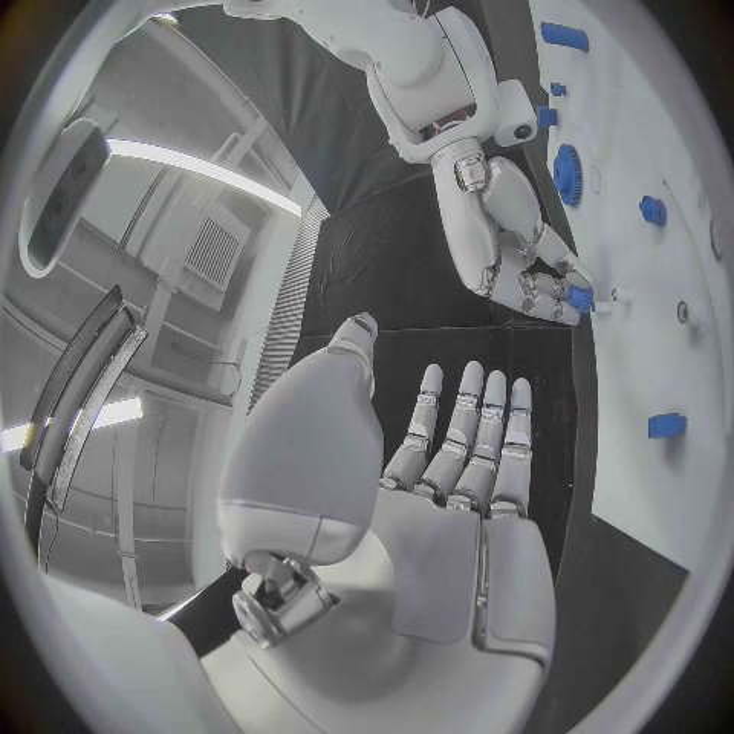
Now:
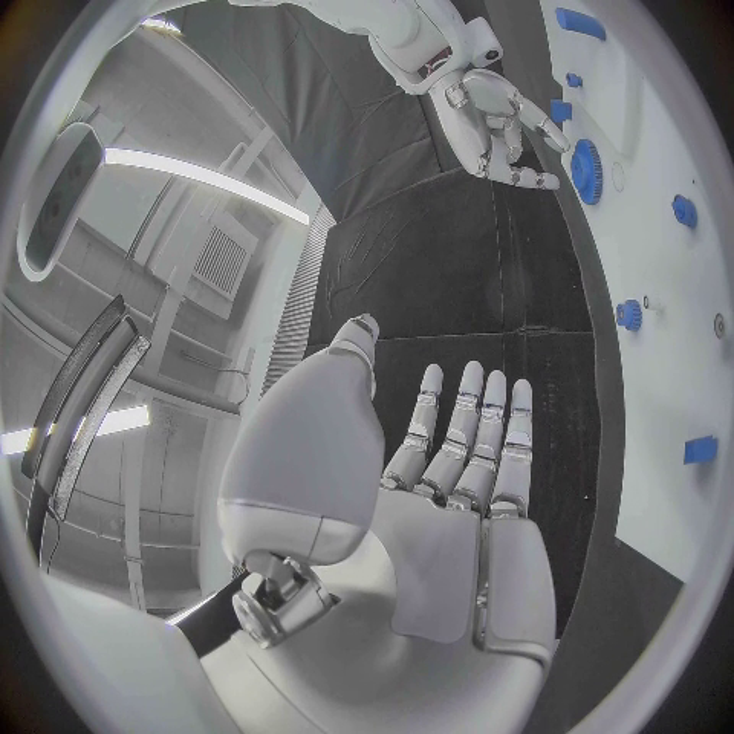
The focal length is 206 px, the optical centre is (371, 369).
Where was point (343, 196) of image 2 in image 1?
[336, 189]
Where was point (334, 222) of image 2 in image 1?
[327, 214]
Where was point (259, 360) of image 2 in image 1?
[251, 351]
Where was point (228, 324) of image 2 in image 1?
[220, 316]
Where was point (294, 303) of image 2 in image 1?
[286, 295]
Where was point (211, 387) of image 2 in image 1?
[203, 379]
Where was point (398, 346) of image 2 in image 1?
[388, 338]
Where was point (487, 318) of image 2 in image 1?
[475, 312]
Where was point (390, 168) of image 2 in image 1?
[384, 163]
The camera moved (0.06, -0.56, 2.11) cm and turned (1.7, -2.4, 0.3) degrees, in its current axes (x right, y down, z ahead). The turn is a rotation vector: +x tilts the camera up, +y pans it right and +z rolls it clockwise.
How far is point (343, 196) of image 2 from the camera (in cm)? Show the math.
Same point in image 1: (336, 189)
Lens distortion: too large to triangulate
Depth ≈ 125.0 cm
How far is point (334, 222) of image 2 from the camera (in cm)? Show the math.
Same point in image 1: (327, 214)
Lens distortion: too large to triangulate
Depth ≈ 149.5 cm
